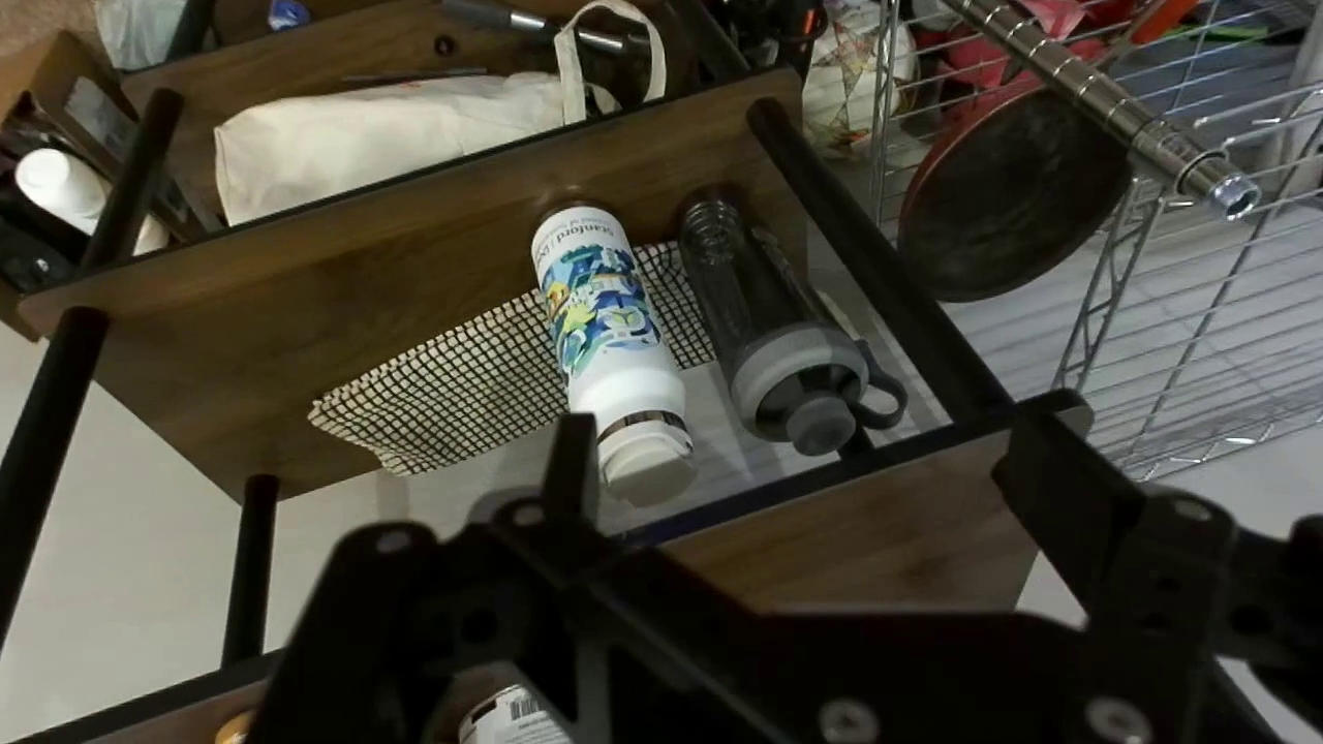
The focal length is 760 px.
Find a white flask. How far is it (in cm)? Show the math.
Position in the image: (613, 354)
Endpoints: (565, 373), (661, 336)
Span in the image = sqrt((661 - 565)**2 + (373 - 336)**2) = 103 px
Actual span ~ 6.8 cm
Depth = focal length * actual span / span in the image = 760 * 6.8 / 103 = 50.2 cm
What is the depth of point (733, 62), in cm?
66.4
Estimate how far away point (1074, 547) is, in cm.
13.6
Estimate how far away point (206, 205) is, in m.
0.828
